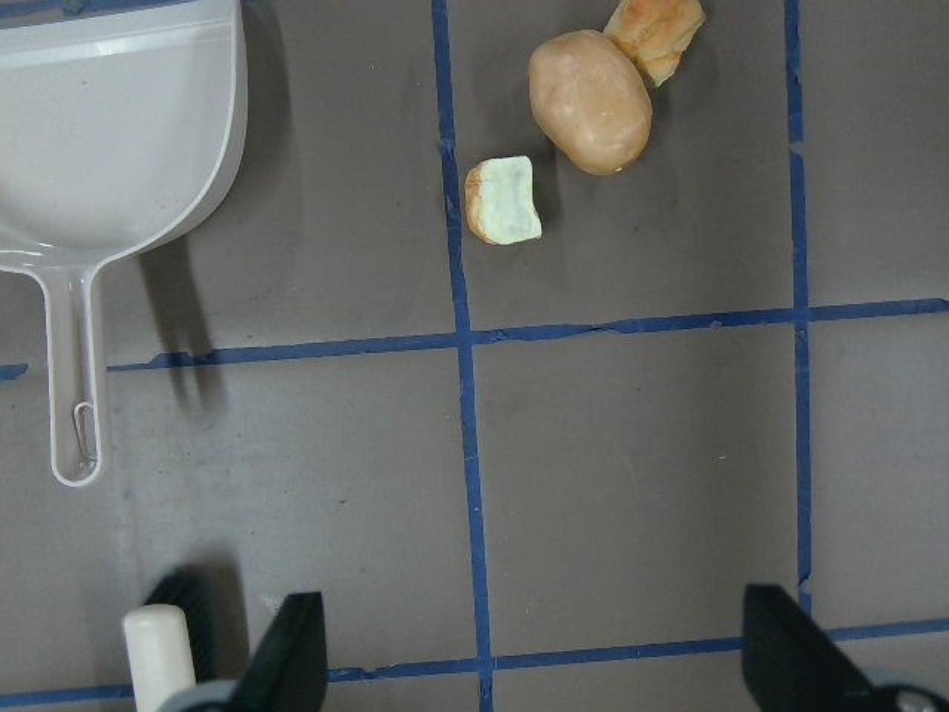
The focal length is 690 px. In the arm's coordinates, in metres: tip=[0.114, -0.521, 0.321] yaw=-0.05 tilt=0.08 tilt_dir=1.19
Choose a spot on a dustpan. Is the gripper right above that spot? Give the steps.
Dustpan: at (123, 107)
Where the gripper would land: (485, 421)
Gap right in the image ≈ -0.234 m
Gap up in the image ≈ 0.218 m
Image right, in the arm's axes = (cos(yaw), sin(yaw)) = (cos(-0.05), sin(-0.05)) = (0.999, -0.050)
Image up, in the arm's axes = (-sin(yaw), cos(yaw)) = (0.050, 0.999)
Move = gap right × image right + gap up × image up = -0.234 × (0.999, -0.050) + 0.218 × (0.050, 0.999) = (-0.223, 0.229) m
Goal = tip + move = (0.114, -0.521) + (-0.223, 0.229) = (-0.109, -0.292) m
Length of the move = √((-0.223)² + 0.229²) = 0.320 m
Lined up (within 0.02 m)? 0.320 ≥ 0.02, so no
